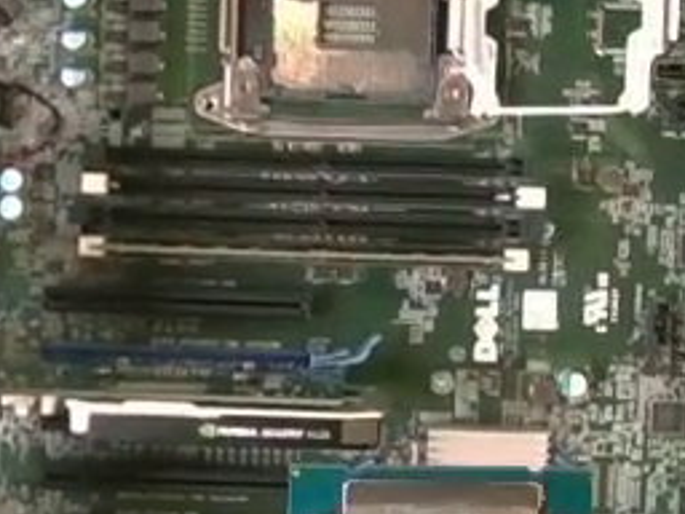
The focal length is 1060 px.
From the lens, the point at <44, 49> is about thirty-six centimetres away.
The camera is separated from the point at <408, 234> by thirty-six centimetres.
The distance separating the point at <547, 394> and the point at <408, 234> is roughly seven centimetres.
